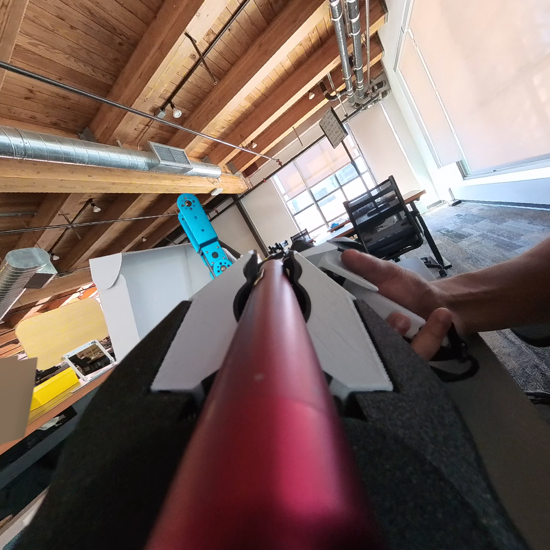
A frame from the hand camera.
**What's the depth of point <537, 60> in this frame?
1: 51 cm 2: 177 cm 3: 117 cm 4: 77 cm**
2

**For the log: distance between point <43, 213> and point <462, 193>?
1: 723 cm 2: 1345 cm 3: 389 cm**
1

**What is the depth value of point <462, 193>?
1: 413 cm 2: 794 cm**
1

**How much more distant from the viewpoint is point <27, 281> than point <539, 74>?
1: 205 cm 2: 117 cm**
1

